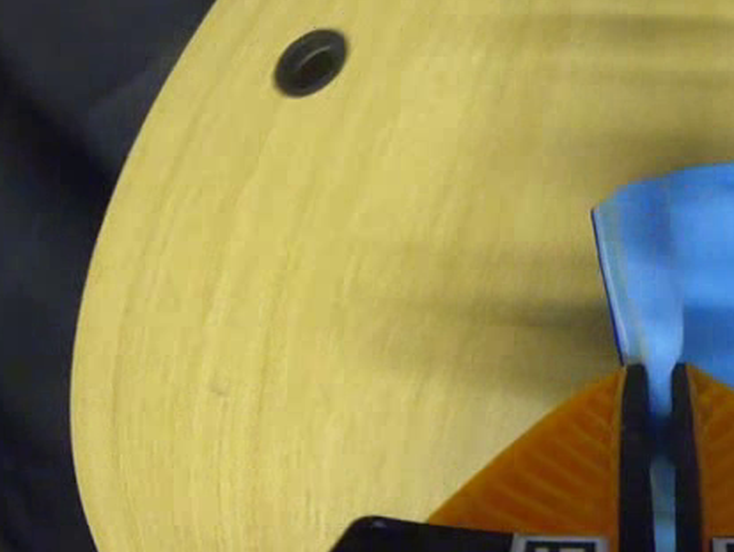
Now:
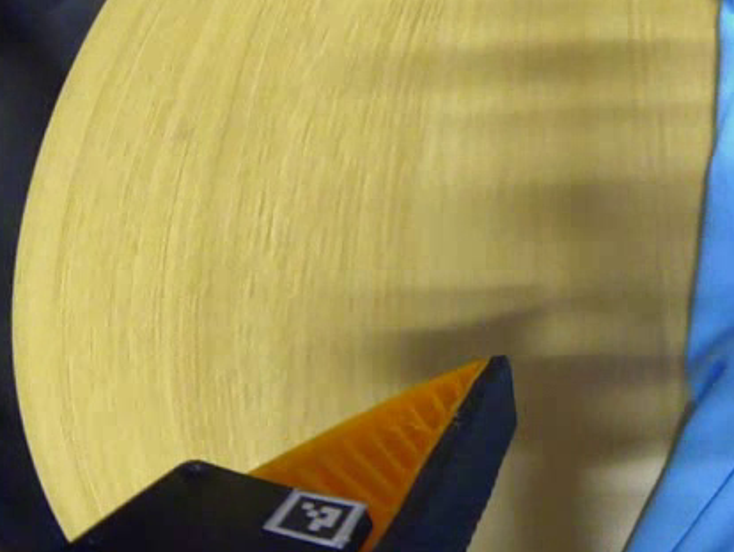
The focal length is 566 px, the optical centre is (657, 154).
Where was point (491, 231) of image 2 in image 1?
out of view
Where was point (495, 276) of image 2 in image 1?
out of view
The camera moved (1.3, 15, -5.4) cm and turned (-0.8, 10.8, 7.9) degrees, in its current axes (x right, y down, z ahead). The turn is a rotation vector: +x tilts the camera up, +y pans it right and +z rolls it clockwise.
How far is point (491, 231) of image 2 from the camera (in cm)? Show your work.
In image 1: out of view, so can't triangulate
Depth by eye ~ 24.1 cm
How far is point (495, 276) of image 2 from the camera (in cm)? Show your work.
In image 1: out of view, so can't triangulate
Depth by eye ~ 23.2 cm
